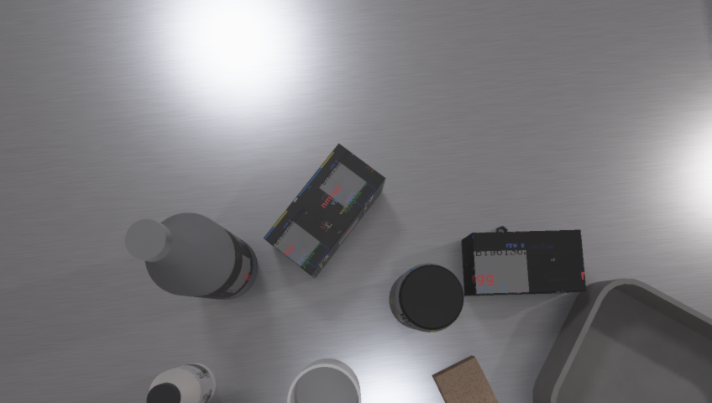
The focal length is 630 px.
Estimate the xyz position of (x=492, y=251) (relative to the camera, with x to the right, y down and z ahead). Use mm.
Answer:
(150, 55, 690)

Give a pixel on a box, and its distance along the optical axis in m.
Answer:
(523, 263), 0.688 m

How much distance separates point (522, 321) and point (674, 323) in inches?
7.07

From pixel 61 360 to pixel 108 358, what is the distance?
0.180 feet

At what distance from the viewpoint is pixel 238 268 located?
634 millimetres

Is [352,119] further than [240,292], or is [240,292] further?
[352,119]

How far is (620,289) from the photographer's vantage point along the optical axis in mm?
743

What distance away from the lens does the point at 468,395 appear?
708mm

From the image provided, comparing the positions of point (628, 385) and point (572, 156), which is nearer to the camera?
point (628, 385)

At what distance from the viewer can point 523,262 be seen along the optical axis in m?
0.688

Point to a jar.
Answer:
(426, 298)

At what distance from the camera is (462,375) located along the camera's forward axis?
2.334ft

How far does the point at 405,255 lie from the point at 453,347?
12.2cm

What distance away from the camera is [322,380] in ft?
2.394

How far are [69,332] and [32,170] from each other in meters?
0.206

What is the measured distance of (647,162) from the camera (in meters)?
0.782

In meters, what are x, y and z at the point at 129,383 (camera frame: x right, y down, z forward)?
(-0.264, 0.212, 0.732)

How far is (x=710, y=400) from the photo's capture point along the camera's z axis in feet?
2.392

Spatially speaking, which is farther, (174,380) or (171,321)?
(171,321)

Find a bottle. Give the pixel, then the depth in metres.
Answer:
(193, 256), 0.528 metres
